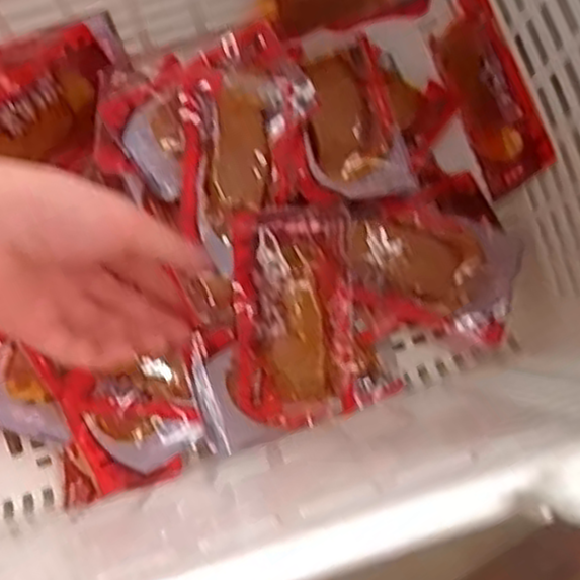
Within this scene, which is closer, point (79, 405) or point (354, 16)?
point (79, 405)

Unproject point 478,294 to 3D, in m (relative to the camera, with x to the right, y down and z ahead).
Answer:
(0.108, 0.002, 0.433)

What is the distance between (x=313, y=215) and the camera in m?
0.42

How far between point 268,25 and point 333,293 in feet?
0.54

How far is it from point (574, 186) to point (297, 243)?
5.86 inches

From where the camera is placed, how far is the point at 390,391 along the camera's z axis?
435mm

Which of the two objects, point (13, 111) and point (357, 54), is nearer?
point (13, 111)

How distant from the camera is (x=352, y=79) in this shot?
449mm

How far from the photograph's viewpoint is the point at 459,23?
440 millimetres

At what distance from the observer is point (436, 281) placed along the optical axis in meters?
0.43

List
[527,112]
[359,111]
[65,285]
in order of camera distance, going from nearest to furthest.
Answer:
[65,285]
[527,112]
[359,111]

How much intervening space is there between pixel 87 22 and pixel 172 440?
23.2 centimetres

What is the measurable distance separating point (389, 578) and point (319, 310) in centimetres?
15.9

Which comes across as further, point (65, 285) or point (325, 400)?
point (325, 400)

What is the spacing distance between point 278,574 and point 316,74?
313mm

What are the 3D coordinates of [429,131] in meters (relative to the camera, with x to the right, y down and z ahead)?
(0.084, -0.096, 0.454)

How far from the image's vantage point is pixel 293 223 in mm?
420

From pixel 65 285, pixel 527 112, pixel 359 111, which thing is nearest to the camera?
pixel 65 285

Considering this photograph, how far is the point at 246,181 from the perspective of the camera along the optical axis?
0.42m

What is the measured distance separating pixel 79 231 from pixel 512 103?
0.25 metres

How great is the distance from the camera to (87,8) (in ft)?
1.31

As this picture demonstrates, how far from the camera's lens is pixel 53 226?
0.974ft

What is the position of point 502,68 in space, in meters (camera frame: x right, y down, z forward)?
(0.116, -0.121, 0.413)
